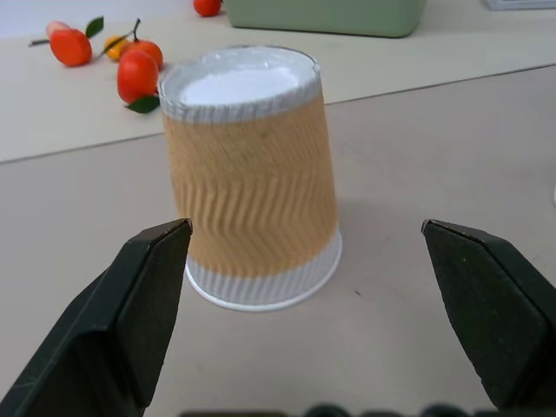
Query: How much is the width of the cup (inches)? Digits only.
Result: 2.7
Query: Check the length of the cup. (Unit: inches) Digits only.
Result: 4.5
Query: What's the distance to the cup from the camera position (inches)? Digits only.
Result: 5.1
